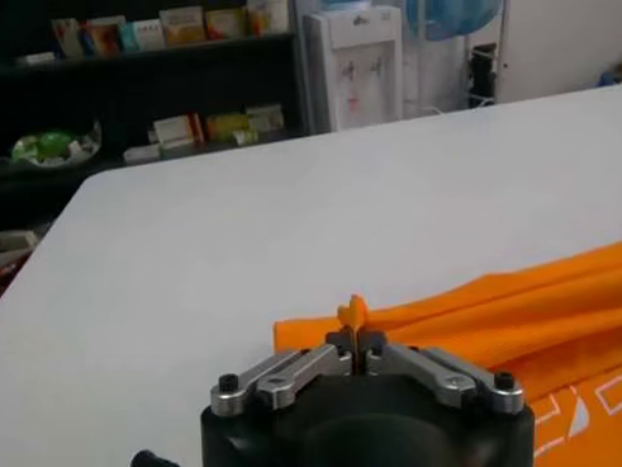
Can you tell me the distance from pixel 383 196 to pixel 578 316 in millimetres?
232

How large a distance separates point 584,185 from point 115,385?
456 mm

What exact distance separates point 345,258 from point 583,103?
0.523 meters

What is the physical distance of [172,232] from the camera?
0.439m

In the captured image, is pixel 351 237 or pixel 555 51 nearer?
pixel 351 237

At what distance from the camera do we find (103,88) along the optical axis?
1.698 m

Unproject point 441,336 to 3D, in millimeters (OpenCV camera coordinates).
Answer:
(84, 66, 262)

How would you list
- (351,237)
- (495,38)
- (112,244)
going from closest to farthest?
(351,237) < (112,244) < (495,38)

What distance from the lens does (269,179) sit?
0.523 m

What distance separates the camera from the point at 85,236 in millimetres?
456

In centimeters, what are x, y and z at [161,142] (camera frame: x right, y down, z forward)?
(-60.4, -36.7, 172.3)

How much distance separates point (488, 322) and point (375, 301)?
8.0 centimetres

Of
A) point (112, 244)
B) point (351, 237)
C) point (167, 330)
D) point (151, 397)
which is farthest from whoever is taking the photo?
point (112, 244)

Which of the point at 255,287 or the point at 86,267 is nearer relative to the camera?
the point at 255,287

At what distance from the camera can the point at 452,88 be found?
1992 millimetres

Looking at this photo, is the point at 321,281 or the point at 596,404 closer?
the point at 596,404

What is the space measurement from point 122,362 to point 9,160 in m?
1.649

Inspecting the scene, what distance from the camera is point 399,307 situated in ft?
0.895

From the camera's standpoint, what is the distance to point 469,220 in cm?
38.5

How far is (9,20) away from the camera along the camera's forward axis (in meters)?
1.567

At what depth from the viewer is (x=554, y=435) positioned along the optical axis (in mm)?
203

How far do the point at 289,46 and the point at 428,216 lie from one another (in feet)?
5.008

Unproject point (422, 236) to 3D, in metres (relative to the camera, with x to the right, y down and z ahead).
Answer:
(0.101, 0.003, 0.373)
